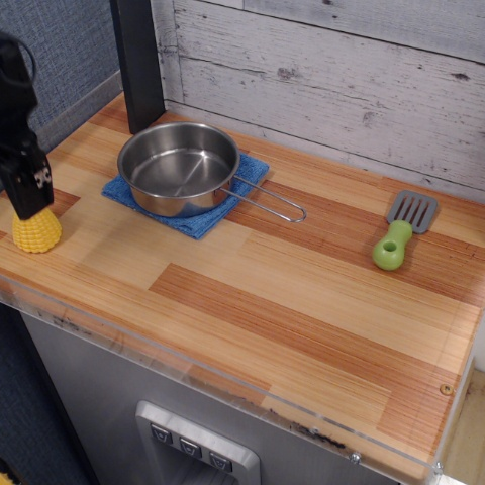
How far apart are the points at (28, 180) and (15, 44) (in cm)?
8.2
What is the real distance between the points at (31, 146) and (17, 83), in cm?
4.7
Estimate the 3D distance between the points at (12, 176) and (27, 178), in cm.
1.1
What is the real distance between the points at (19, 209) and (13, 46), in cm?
10.3
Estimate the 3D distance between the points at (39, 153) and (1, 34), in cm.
7.3
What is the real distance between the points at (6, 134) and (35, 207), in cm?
5.9
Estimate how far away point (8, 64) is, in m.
0.37
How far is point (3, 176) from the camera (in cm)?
38.4
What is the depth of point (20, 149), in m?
0.36
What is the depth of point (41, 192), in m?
0.42
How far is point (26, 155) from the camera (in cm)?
37.2
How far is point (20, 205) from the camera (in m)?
0.40
